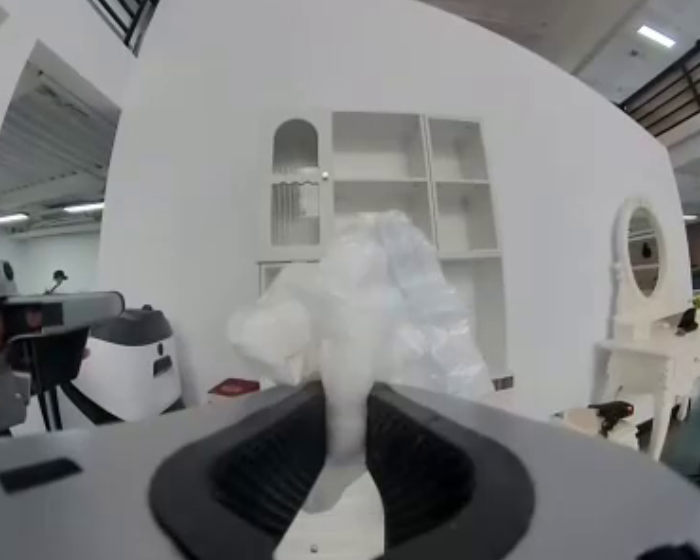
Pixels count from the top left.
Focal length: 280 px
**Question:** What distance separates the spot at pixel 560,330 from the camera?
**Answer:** 1.34m.

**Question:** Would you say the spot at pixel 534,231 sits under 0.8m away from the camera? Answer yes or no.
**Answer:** No.

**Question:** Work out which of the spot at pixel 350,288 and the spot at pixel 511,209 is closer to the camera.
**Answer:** The spot at pixel 350,288.

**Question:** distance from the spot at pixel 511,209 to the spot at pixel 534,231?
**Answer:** 0.18m.

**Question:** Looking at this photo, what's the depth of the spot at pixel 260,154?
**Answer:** 1.05m.

